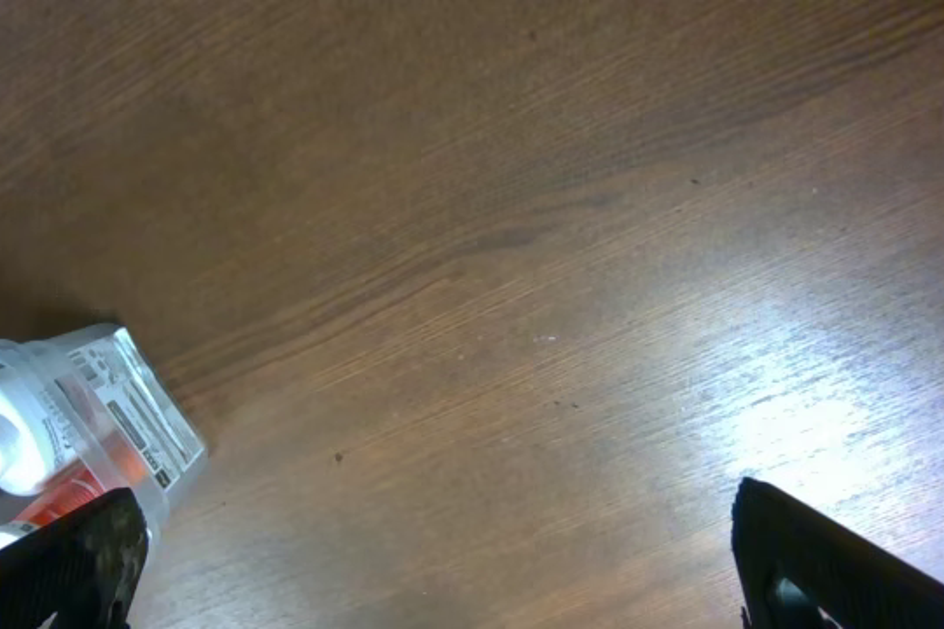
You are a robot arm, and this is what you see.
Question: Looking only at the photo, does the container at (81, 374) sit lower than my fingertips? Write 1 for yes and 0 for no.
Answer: 0

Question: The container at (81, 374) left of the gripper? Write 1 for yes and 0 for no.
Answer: 1

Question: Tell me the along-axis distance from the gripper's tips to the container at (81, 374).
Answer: about 0.18 m

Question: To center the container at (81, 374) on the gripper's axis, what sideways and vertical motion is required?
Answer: 0.17 m left, 0.08 m down

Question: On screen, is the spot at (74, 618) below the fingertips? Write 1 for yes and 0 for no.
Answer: 1

